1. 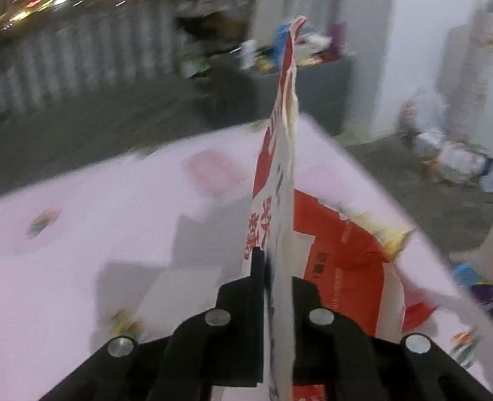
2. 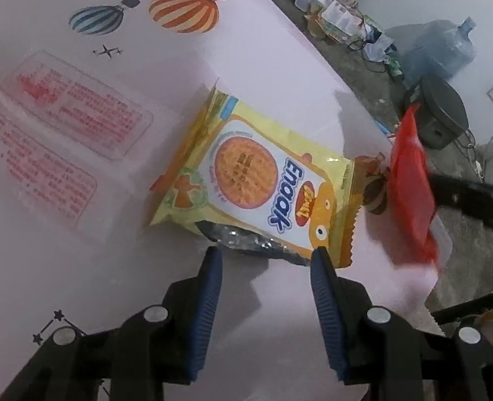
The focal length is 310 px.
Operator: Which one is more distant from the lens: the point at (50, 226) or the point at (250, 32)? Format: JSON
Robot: {"result": "point at (250, 32)"}
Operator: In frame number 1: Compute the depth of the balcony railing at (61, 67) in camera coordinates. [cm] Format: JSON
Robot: {"result_cm": 178.0}
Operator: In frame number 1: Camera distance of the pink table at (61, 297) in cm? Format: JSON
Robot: {"result_cm": 29.0}
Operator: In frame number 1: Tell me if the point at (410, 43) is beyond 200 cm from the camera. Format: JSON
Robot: {"result": false}
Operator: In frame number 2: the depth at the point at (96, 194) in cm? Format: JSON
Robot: {"result_cm": 13.6}
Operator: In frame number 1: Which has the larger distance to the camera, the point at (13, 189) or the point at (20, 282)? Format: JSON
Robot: {"result": "point at (13, 189)"}
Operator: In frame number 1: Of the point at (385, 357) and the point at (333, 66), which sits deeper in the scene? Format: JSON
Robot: {"result": "point at (333, 66)"}
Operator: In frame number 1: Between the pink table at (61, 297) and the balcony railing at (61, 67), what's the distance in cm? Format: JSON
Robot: {"result_cm": 214.6}
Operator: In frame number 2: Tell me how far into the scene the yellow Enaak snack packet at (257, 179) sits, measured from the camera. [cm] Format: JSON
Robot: {"result_cm": 14.9}
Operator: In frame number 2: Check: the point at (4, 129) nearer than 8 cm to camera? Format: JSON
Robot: {"result": false}
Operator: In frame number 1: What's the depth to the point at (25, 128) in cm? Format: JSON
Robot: {"result_cm": 165.8}
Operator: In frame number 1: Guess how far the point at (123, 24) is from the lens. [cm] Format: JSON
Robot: {"result_cm": 182.9}
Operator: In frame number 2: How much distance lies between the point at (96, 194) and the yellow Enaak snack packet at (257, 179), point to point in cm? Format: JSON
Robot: {"result_cm": 7.8}
